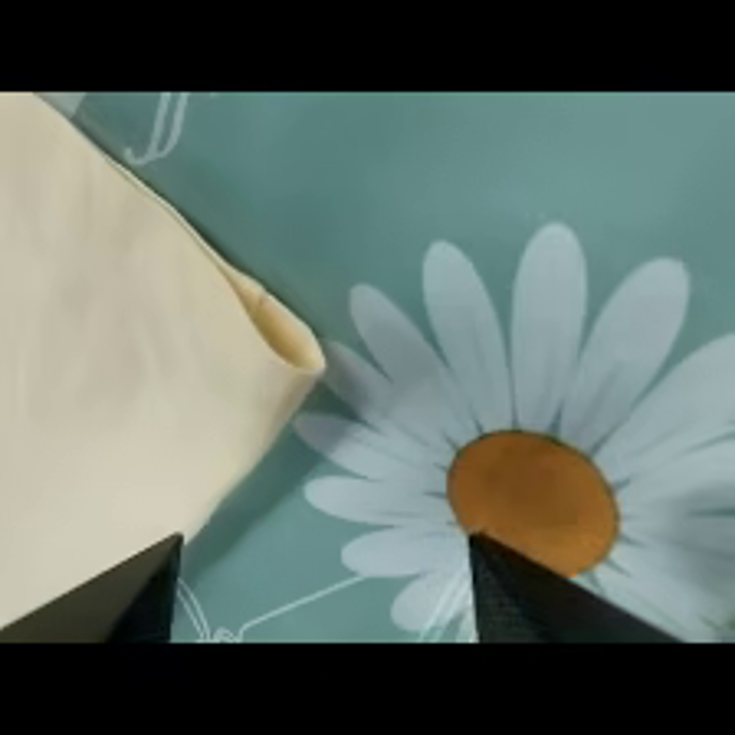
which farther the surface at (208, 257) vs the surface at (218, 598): the surface at (218, 598)
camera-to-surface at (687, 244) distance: 0.135 meters
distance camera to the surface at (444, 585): 0.198 meters
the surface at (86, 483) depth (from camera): 0.263 meters
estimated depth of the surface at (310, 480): 0.205 meters
